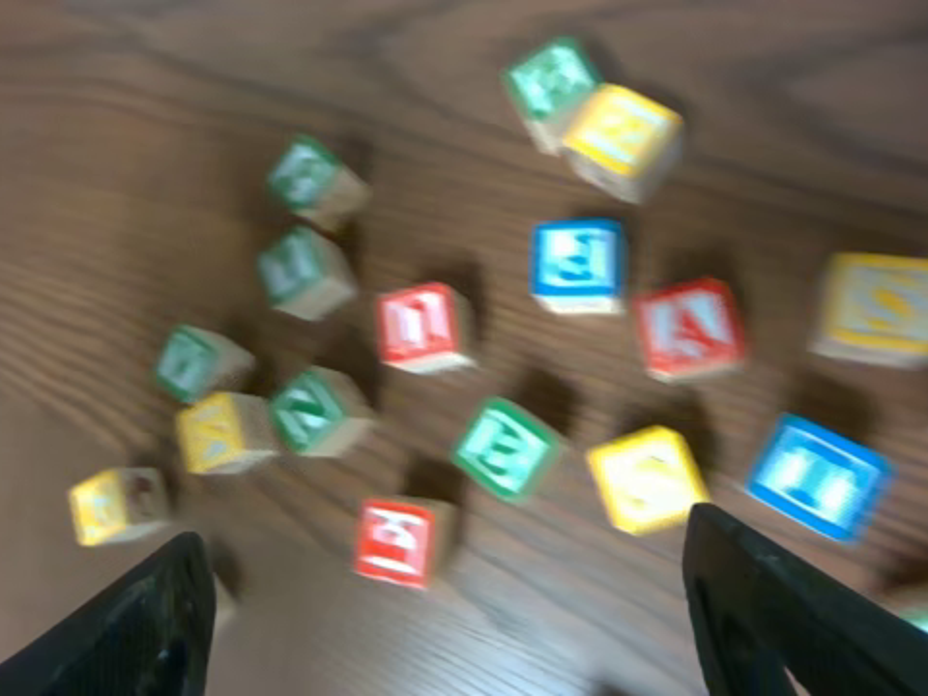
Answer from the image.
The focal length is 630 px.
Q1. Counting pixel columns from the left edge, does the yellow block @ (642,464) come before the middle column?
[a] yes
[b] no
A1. [b] no

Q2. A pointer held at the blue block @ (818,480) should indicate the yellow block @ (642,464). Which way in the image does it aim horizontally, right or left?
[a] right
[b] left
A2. [b] left

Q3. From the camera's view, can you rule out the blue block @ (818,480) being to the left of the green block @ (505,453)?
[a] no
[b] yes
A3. [b] yes

